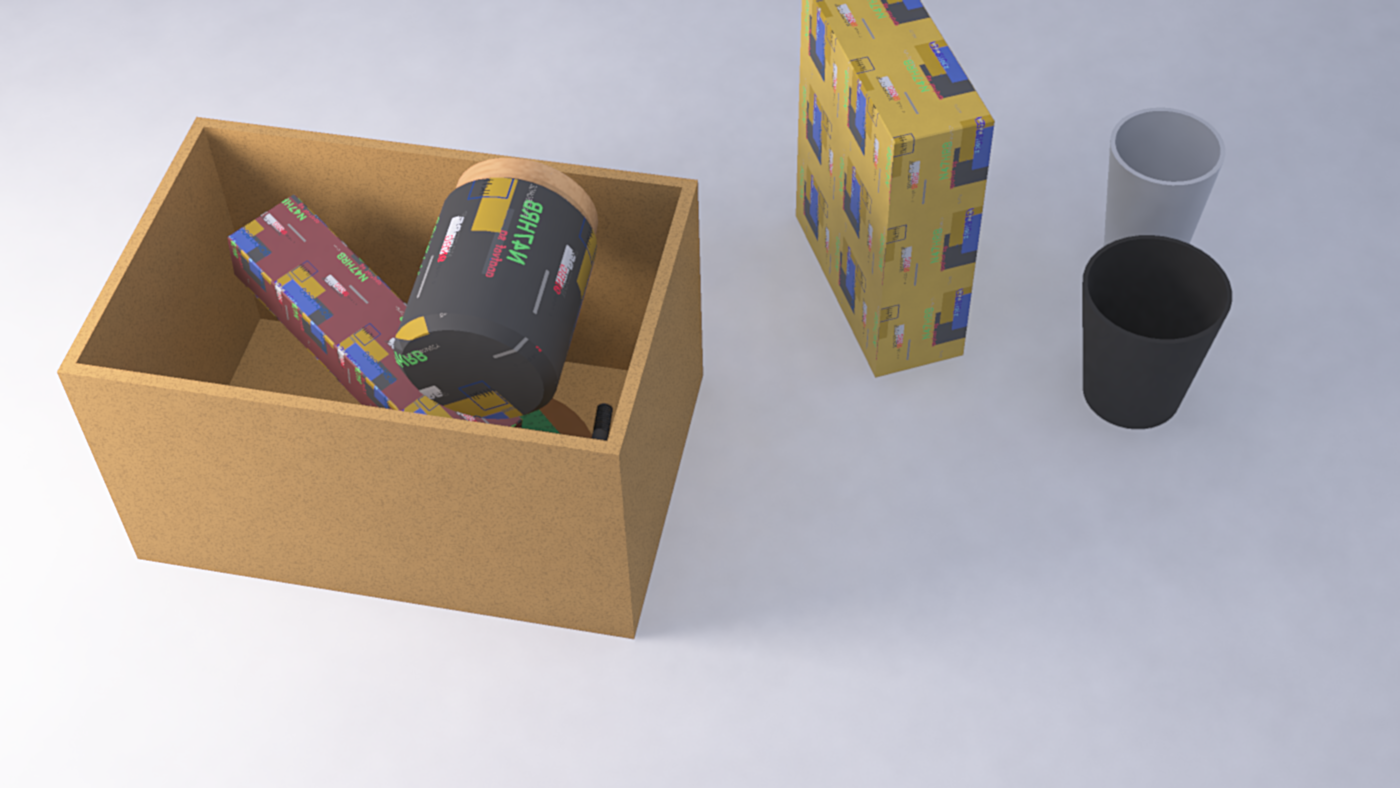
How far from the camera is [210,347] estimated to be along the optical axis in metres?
1.15

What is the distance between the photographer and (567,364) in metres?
1.20

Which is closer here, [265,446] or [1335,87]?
[265,446]

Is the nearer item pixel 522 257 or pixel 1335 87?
pixel 522 257

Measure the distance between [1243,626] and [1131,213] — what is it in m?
0.27

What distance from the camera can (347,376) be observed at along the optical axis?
105.7 centimetres

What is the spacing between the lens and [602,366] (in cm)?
119.4

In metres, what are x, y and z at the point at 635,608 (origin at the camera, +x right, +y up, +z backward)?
(-0.036, -0.120, -1.056)

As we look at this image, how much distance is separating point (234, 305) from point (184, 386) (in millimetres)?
218

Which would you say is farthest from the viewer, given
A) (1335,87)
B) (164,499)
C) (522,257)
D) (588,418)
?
(1335,87)

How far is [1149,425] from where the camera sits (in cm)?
115.5

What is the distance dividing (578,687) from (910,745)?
18.6 centimetres

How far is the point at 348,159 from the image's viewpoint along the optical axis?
1096 mm

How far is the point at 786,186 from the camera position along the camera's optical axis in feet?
4.27

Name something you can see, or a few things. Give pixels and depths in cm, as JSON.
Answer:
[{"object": "box", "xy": [891, 176], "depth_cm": 105.4}]

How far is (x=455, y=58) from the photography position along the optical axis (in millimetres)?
1394

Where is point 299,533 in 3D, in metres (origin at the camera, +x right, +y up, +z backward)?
(-0.224, -0.078, -1.053)

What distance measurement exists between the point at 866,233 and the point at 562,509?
0.897 ft
